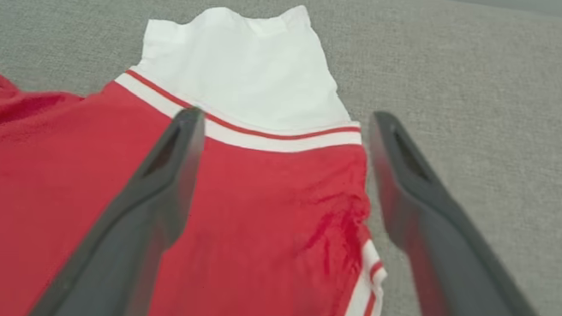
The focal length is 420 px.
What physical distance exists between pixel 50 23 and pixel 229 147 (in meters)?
0.18

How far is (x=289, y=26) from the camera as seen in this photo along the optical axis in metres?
0.30

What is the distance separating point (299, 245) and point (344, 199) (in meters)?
0.03

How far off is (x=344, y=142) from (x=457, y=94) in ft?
0.31

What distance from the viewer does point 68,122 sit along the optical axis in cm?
25.9

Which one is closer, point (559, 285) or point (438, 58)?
point (559, 285)

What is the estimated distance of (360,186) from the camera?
0.23 meters

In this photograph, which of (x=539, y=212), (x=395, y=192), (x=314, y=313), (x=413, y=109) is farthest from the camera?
(x=413, y=109)

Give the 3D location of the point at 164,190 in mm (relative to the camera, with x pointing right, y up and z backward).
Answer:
(-22, -6, -83)

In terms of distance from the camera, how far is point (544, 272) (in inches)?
9.01

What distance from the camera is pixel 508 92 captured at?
0.28 m

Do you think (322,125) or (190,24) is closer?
(322,125)

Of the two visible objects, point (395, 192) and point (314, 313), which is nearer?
point (395, 192)

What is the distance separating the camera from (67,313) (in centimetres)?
6.4

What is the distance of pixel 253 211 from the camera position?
0.760 feet

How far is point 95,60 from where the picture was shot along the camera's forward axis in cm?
28.8

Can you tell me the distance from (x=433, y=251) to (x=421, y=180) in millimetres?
16

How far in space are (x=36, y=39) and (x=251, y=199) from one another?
203mm

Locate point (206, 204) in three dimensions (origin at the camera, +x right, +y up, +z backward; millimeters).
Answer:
(-40, -24, -235)

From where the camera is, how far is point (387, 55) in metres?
0.30

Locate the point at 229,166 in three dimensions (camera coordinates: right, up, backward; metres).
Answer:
(-0.030, -0.004, -0.246)

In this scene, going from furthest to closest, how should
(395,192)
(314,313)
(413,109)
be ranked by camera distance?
1. (413,109)
2. (314,313)
3. (395,192)

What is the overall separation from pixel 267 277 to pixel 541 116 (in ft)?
0.68
